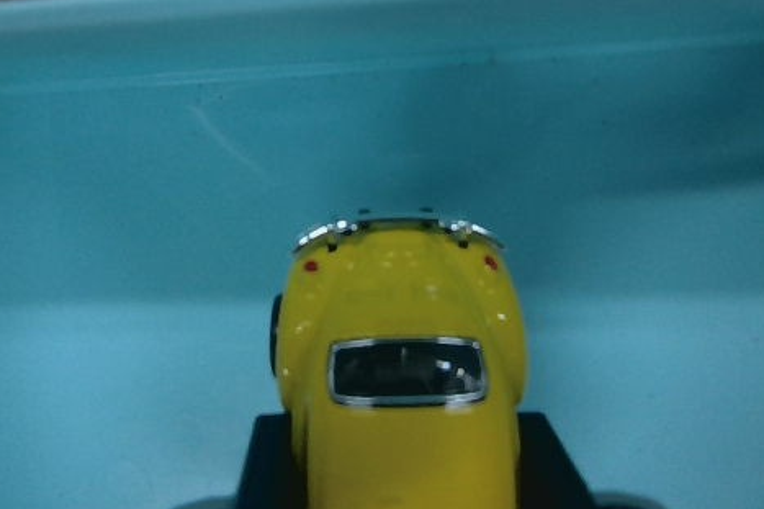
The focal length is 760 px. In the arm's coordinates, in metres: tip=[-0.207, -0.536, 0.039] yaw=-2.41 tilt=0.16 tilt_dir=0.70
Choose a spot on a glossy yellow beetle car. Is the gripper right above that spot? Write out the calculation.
Glossy yellow beetle car: pixel (396, 323)
Where the gripper would land: (399, 457)
Gap right in the picture ≈ 0.002 m
Gap up in the picture ≈ 0.035 m
Picture right, in the arm's axes = (cos(yaw), sin(yaw)) = (cos(-2.41), sin(-2.41)) = (-0.744, -0.668)
Picture up, in the arm's axes = (-sin(yaw), cos(yaw)) = (0.668, -0.744)
Move = gap right · picture right + gap up · picture up = 0.002 · (-0.744, -0.668) + 0.035 · (0.668, -0.744) = (0.022, -0.027) m
Target = tip + move = (-0.207, -0.536) + (0.022, -0.027) = (-0.185, -0.563) m
Length of the move = √(0.022² + (-0.027)²) = 0.035 m
Lined up (within 0.02 m)? 0.035 ≥ 0.02, so no
